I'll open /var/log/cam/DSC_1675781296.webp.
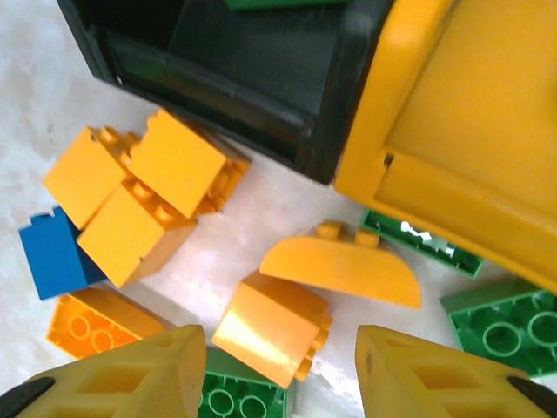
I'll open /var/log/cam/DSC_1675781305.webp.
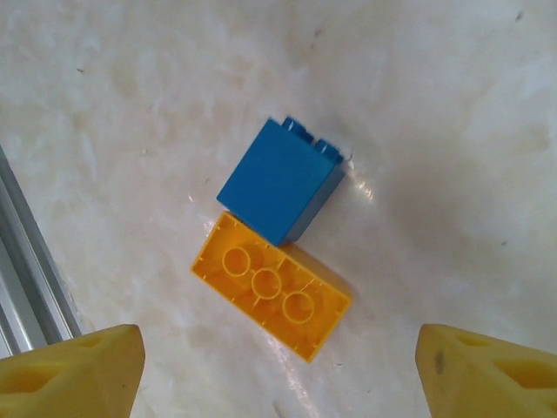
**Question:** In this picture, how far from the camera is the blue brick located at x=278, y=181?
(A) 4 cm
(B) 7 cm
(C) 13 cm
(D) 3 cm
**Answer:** C

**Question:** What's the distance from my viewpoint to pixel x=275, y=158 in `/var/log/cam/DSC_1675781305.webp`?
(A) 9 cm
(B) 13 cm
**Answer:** B

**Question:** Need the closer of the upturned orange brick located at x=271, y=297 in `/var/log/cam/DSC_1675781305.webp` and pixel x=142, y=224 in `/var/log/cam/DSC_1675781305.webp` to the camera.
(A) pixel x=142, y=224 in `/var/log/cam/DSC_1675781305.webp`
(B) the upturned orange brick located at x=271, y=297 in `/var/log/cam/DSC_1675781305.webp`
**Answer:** B

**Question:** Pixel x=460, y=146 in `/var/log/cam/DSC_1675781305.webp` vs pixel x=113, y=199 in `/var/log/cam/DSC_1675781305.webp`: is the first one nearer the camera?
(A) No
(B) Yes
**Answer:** B

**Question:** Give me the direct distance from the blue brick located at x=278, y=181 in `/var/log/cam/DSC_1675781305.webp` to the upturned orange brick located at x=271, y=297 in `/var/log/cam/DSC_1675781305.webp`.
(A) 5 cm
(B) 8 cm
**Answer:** A

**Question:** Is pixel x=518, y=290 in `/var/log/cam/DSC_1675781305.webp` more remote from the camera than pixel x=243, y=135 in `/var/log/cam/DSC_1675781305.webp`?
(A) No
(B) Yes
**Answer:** A

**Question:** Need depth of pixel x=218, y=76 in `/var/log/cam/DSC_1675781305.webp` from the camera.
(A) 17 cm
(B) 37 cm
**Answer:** A

